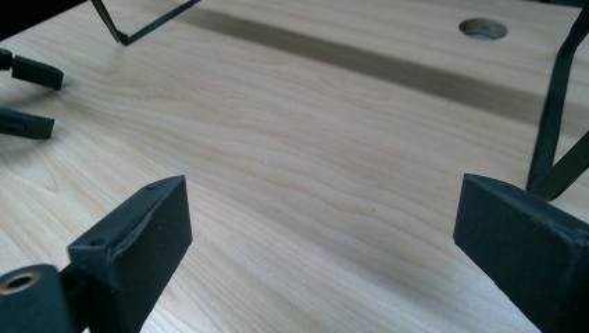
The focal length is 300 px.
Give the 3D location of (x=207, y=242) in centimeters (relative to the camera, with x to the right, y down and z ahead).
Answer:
(-6.0, 5.3, 20.9)

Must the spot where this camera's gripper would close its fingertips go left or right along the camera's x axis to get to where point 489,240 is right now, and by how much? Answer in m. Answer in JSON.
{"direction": "right", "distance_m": 0.044}

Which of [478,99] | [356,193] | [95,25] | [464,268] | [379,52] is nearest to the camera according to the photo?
[464,268]

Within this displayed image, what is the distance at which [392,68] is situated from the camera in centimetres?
31.3

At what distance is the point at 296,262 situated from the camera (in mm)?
196

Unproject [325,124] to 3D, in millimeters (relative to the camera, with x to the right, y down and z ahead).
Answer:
(29, -38, 272)

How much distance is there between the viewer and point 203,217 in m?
0.22

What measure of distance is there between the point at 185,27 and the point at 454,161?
1.200 ft

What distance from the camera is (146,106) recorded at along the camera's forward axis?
30.7cm

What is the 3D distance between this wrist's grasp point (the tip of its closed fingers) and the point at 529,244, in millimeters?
64

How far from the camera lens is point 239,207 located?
0.23 metres

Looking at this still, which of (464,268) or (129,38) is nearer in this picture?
(464,268)

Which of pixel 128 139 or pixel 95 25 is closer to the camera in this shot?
pixel 128 139

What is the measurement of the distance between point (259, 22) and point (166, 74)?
14.0cm

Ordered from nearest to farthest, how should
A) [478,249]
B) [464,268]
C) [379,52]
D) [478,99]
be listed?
[478,249] < [464,268] < [478,99] < [379,52]

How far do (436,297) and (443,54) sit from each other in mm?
256

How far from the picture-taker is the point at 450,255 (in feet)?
0.63

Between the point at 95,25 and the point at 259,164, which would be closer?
the point at 259,164

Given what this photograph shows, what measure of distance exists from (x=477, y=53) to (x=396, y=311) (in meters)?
0.28

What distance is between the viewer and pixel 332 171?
9.42 inches

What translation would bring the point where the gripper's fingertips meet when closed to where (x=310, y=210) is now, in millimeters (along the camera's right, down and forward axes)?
(3, 25, 107)

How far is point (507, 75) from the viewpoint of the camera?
11.52 inches

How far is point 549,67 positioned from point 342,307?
31.0 cm

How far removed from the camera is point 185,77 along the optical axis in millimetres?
333

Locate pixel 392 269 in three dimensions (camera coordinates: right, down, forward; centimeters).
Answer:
(6.2, 6.5, 18.9)

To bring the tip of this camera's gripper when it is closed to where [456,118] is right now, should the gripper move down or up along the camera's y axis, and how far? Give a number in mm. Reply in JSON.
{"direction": "up", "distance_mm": 49}

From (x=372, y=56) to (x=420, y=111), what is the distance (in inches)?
3.74
